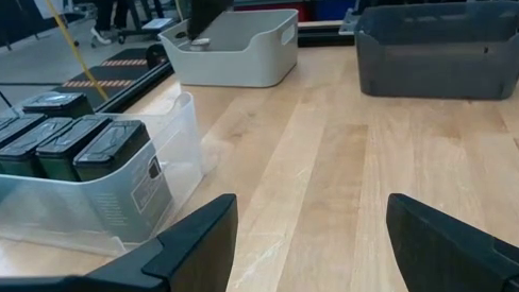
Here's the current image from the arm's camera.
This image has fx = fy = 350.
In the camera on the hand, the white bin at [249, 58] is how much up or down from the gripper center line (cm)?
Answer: Up by 1.6 centimeters
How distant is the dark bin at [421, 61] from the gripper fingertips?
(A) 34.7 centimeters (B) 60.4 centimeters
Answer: (A)
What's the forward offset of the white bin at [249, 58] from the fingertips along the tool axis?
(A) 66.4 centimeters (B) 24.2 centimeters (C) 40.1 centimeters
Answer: (C)
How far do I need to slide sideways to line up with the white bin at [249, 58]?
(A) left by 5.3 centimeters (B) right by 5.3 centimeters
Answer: (A)
